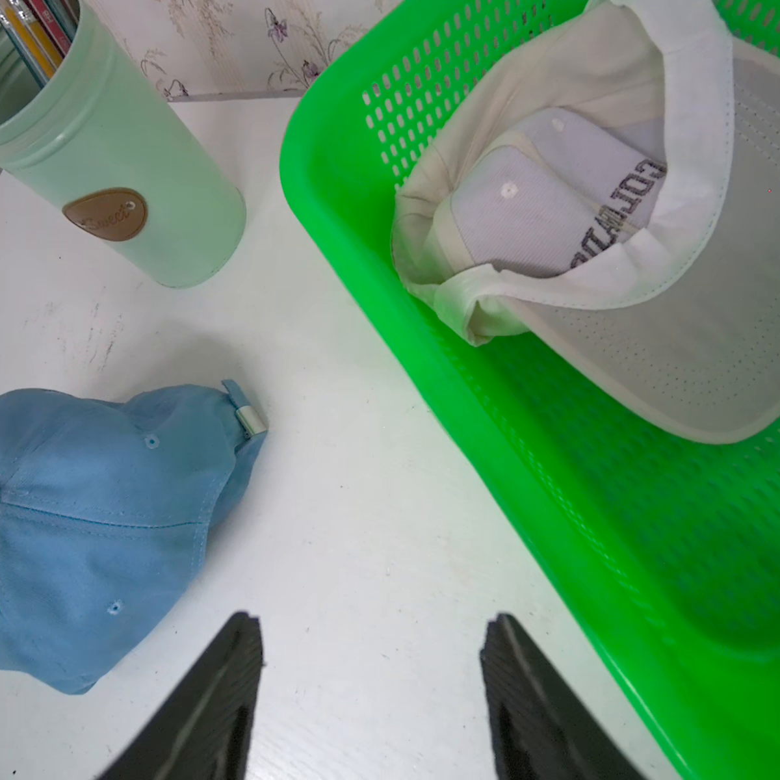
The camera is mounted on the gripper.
what's the forward distance to the green basket located at (764, 572) from the fingertips along the gripper's axis
[metres]
=> 0.081
what sideways move puts the gripper in line with the green basket located at (764, 572)? [metres]
=> right by 0.181
